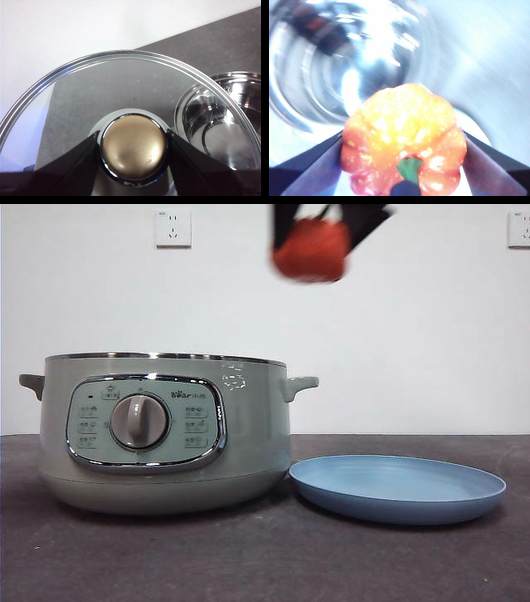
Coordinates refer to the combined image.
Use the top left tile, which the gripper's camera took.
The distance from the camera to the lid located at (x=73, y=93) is 0.754 meters.
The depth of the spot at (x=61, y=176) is 0.073 meters.
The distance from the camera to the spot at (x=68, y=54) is 0.788 meters.
